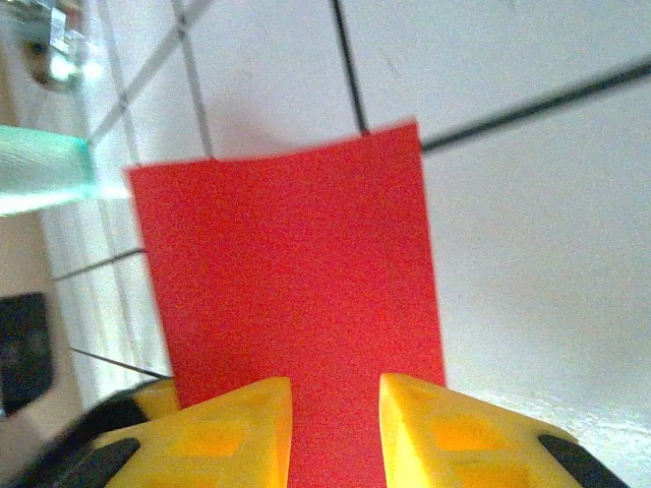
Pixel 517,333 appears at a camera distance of 10.6 centimetres.
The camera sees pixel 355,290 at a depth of 14.4 centimetres.
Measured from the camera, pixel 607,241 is 8.8 centimetres away.
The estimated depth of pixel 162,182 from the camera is 16.3 centimetres.
